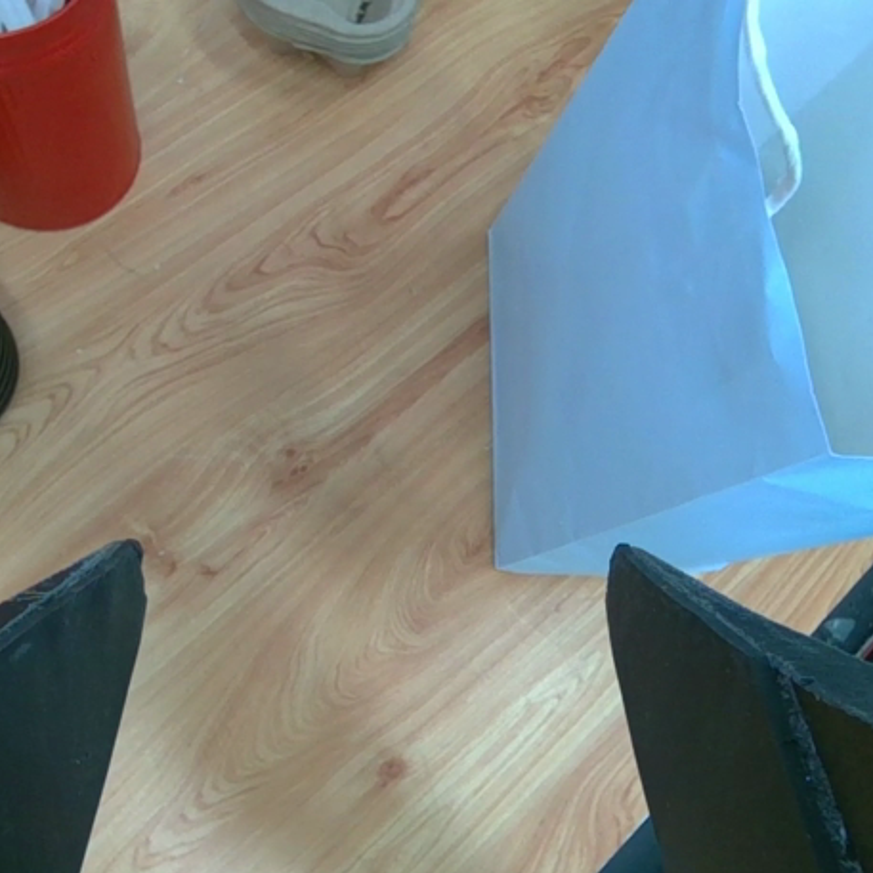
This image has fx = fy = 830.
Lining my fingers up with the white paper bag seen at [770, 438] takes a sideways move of 106 mm to the right.
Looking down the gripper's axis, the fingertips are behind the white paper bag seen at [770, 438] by 68 mm.
